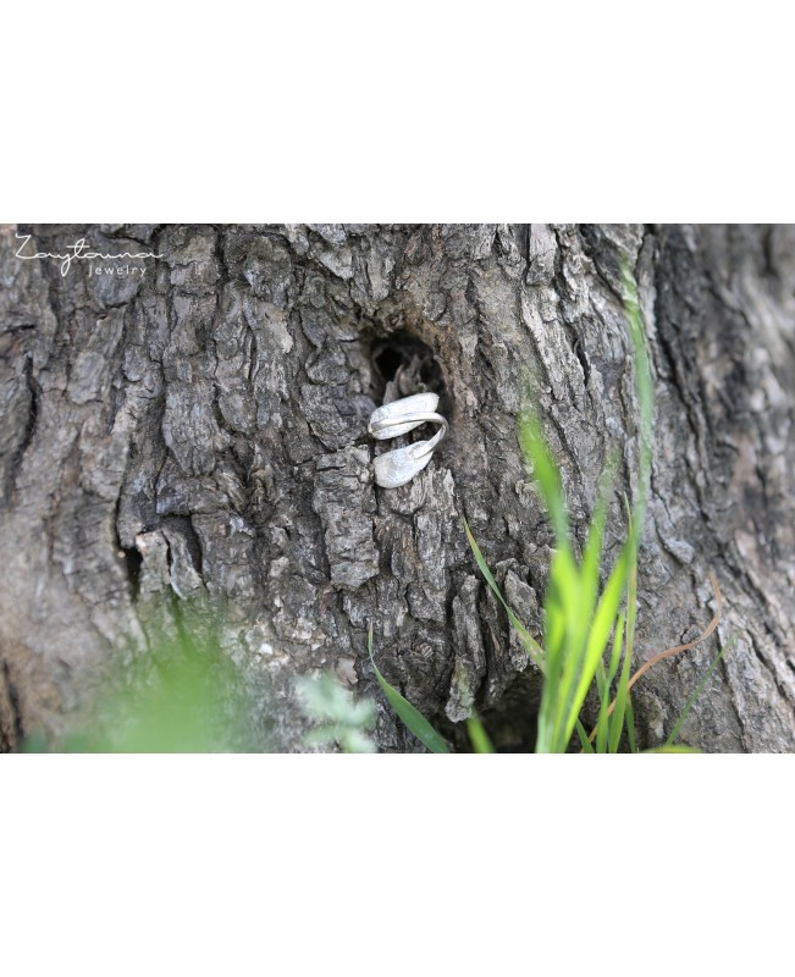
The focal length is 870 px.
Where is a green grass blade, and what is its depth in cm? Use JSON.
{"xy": [598, 636], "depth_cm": 21.0}
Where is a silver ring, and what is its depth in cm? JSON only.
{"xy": [402, 425], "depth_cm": 23.1}
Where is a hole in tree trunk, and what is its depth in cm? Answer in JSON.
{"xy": [404, 368], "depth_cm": 24.1}
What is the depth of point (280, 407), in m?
0.232
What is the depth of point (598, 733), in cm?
22.1
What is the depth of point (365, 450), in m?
0.232
